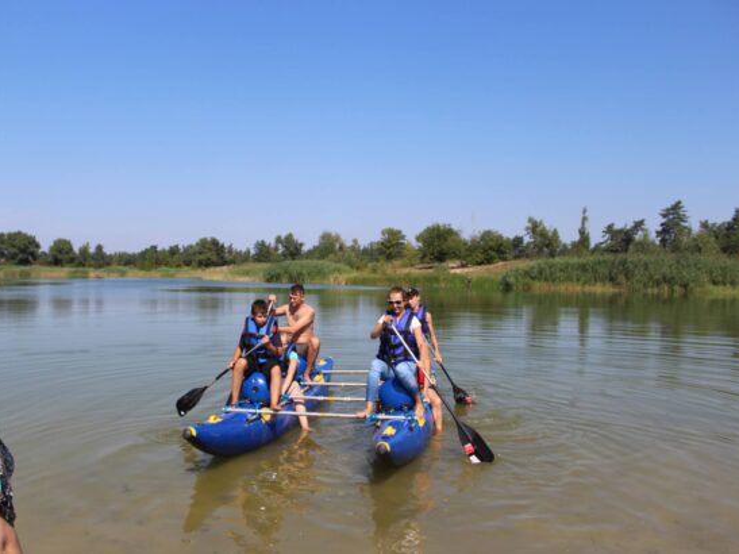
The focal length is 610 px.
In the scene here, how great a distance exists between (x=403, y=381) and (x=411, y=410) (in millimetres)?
354

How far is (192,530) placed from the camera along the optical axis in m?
5.23

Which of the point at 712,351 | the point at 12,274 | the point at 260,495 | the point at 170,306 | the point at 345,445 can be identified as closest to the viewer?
the point at 260,495

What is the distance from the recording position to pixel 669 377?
1179 centimetres

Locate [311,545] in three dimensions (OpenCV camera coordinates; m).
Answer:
(-0.47, 2.19, 4.98)

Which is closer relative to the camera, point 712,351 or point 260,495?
point 260,495

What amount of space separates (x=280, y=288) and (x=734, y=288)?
29135 mm

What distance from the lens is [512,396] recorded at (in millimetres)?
10358

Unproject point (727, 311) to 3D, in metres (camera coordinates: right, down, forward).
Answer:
(14.63, 1.41, 25.35)

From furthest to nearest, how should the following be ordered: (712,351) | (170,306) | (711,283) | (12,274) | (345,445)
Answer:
(12,274) > (711,283) > (170,306) > (712,351) > (345,445)

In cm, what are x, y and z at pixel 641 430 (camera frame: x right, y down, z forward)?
(367, 208, 837)

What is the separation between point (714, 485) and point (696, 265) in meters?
33.7

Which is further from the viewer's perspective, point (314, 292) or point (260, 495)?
point (314, 292)

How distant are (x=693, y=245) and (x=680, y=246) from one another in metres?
3.04

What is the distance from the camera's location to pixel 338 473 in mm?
6627

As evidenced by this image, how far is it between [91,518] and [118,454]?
73.0 inches

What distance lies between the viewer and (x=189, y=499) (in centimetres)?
588

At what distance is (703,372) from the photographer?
12.3 metres

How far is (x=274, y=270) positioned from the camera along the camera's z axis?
5748 centimetres

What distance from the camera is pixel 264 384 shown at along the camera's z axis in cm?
774

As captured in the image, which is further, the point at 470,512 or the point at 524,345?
the point at 524,345

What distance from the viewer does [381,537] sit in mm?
5163

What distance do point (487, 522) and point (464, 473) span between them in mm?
1219
